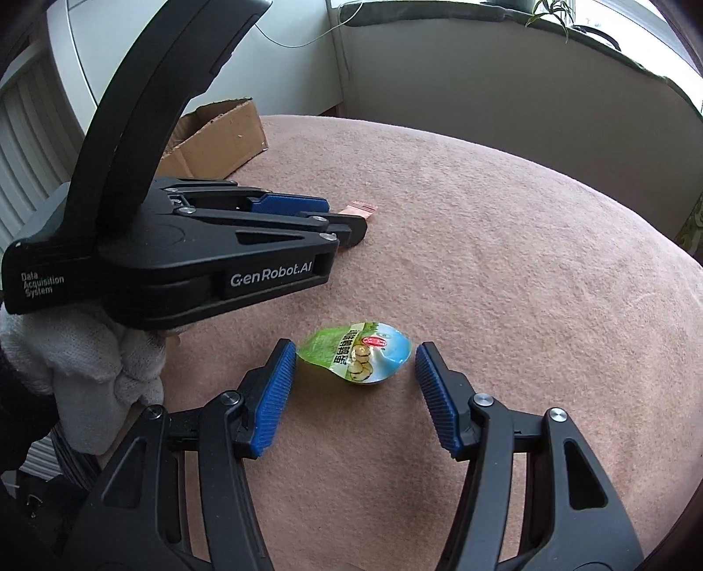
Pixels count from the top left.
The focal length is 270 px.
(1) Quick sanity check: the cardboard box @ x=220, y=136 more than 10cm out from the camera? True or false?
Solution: true
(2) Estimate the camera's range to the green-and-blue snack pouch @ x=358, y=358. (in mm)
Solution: about 98mm
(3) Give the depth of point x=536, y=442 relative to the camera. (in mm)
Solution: about 59mm
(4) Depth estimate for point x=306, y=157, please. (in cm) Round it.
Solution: about 24cm
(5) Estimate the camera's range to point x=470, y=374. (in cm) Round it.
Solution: about 11cm
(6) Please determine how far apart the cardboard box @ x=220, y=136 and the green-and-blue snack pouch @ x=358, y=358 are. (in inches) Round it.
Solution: about 9in
